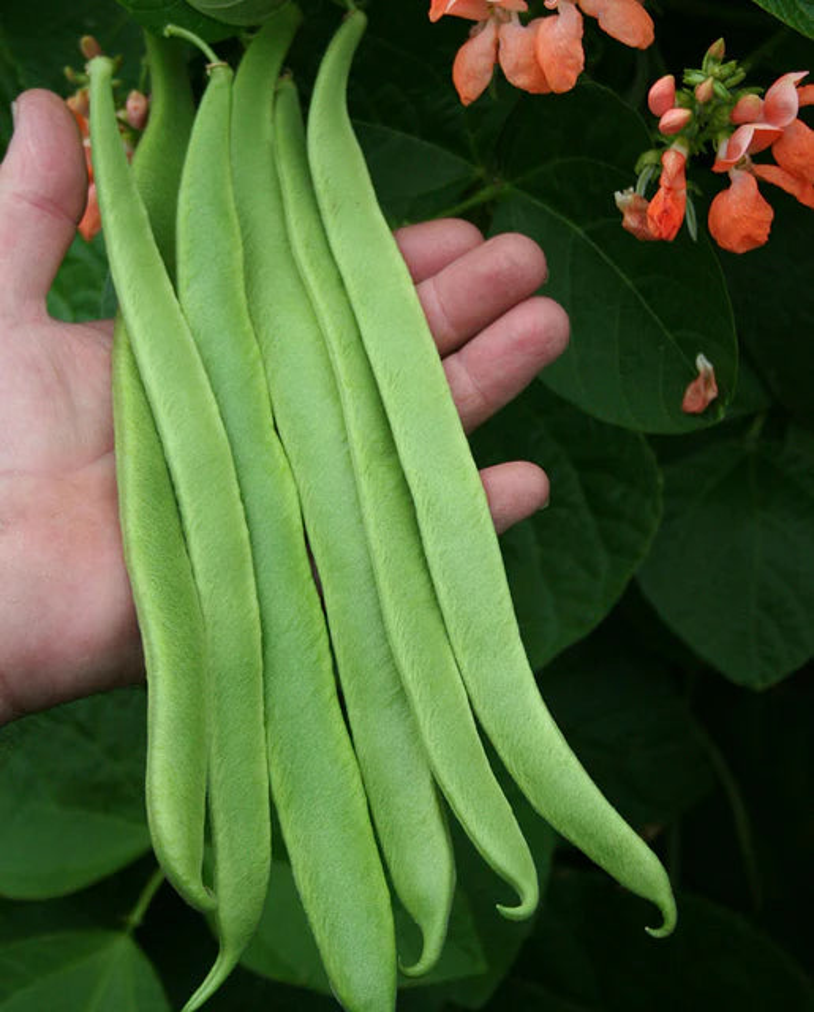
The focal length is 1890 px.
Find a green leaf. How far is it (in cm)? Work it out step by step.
Position in the image: (615, 269)
Opposite edges: (546, 105), (685, 430)
Size in the image = √((685 - 546)² + (430 - 105)²) = 353 px
True size ≈ 10.0 cm
Distance = focal length · true size / size in the image = 1890 · 10.0 / 353 = 53.5 cm
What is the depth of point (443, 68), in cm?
54.7
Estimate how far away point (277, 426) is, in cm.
51.3
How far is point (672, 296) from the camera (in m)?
0.53
